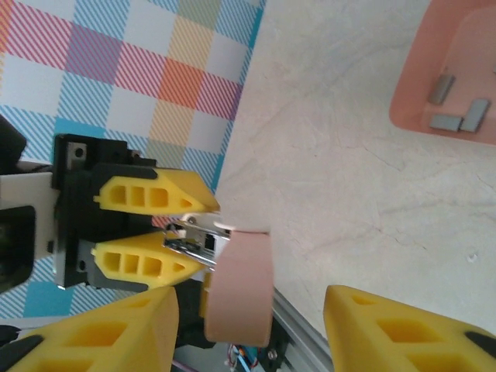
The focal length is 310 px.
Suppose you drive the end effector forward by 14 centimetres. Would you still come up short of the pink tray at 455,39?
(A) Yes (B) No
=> A
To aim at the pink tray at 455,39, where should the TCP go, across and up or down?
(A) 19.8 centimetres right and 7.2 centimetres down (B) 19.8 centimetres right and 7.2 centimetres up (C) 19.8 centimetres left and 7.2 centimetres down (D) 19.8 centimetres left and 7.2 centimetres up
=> B
